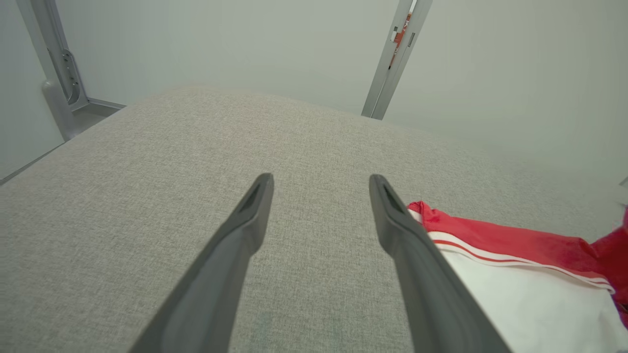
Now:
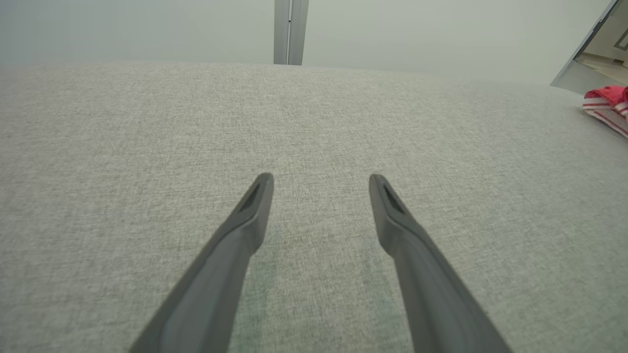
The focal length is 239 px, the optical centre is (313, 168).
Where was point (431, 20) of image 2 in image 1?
[503, 103]
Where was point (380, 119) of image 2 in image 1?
[442, 173]
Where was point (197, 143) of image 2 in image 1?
[339, 161]
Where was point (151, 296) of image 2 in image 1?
[328, 219]
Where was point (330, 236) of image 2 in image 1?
hidden
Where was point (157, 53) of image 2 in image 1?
[281, 91]
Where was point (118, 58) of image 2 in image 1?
[255, 89]
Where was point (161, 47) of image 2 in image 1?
[286, 87]
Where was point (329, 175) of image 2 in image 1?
[407, 195]
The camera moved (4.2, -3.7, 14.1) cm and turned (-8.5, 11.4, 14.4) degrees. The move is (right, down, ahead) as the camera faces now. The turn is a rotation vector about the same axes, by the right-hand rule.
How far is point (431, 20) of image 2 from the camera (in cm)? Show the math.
Match in image 1: (503, 103)
Lens distortion: small
Without the rotation = (503, 103) rotated by (8.5, -11.4, -14.4) degrees = (420, 36)
Disparity in y = 36 - 20 = 16 px
Pixels from centre = 36 - 168 = -132 px
Depth = (focal length · move down - pixels from centre · move ahead) / disparity = (239 · (-3.7) - (-132) · 14.1) / 16 = (-884.3 - (-1861.2)) / 16 = 976.9 / 16 = 61.1 cm
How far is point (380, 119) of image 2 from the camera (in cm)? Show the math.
Match in image 1: (442, 173)
Lens distortion: small
Without the rotation = (442, 173) rotated by (8.5, -11.4, -14.4) degrees = (381, 114)
Disparity in y = 114 - 119 = -5 px, too small to triangulate
Depth by eye ≈ 21.5 cm
